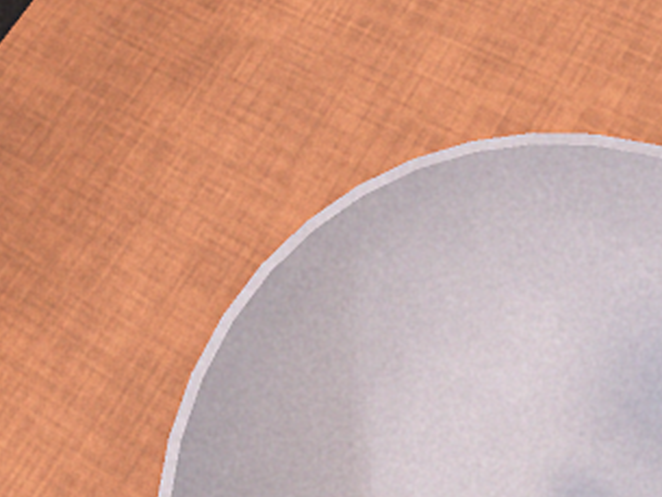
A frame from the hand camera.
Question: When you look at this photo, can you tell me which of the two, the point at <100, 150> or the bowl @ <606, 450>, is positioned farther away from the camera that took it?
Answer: The point at <100, 150>

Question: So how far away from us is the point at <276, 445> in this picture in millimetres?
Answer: About 220 mm

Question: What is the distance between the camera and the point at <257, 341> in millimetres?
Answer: About 215 mm

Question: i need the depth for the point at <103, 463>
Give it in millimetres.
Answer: About 255 mm

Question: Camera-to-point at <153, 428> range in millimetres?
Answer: About 254 mm

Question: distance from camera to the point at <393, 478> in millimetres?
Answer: About 228 mm

